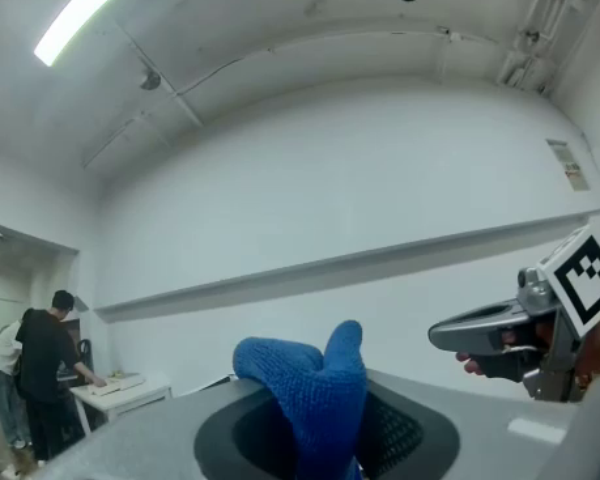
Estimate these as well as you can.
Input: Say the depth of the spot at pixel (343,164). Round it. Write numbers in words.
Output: one hundred twenty-six centimetres
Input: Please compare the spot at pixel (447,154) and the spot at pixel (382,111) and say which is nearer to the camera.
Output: the spot at pixel (447,154)
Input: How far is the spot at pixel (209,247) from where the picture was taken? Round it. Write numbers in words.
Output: one hundred thirty-three centimetres
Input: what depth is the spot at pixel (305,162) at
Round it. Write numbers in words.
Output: one hundred thirty-four centimetres
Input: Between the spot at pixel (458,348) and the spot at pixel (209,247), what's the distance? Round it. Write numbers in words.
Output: one hundred forty-two centimetres
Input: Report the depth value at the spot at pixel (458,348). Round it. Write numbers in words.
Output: fourteen centimetres
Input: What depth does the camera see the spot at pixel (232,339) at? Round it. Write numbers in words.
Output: one hundred twenty-four centimetres
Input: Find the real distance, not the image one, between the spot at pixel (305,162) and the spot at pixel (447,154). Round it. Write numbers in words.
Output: ninety-eight centimetres
